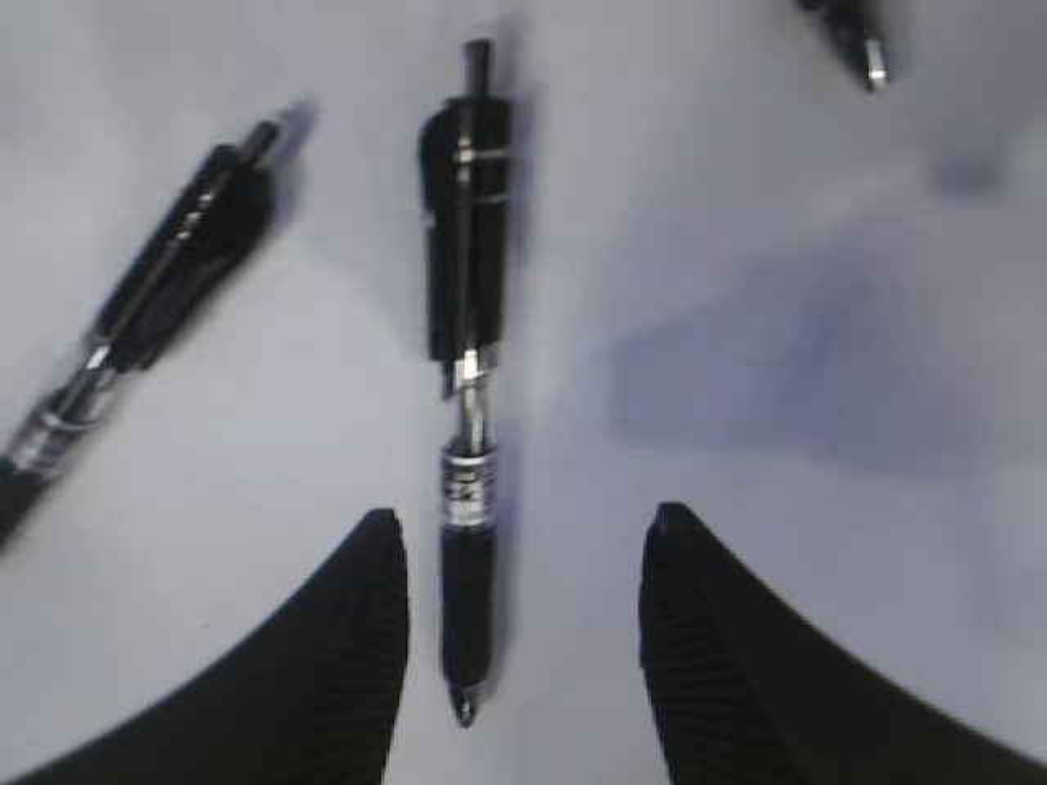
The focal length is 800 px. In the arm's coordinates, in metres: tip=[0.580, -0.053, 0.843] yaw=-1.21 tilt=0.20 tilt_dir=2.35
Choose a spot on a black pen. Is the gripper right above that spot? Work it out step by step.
Black pen: at (467, 491)
Going straight down, the gripper lands at: (553, 386)
Gap right in the picture ≈ -0.015 m
Gap up in the picture ≈ -0.020 m
Picture right, in the arm's axes = (cos(yaw), sin(yaw)) = (cos(-1.21), sin(-1.21)) = (0.353, -0.936)
Picture up, in the arm's axes = (-sin(yaw), cos(yaw)) = (0.936, 0.353)
Move = gap right × picture right + gap up × picture up = -0.015 × (0.353, -0.936) + (-0.020) × (0.936, 0.353) = (-0.024, 0.007) m
Goal = tip + move = (0.580, -0.053) + (-0.024, 0.007) = (0.556, -0.046) m
Distance to move = √((-0.024)² + 0.007²) = 0.025 m
Lined up (within 0.02 m)? 0.025 ≥ 0.02, so no
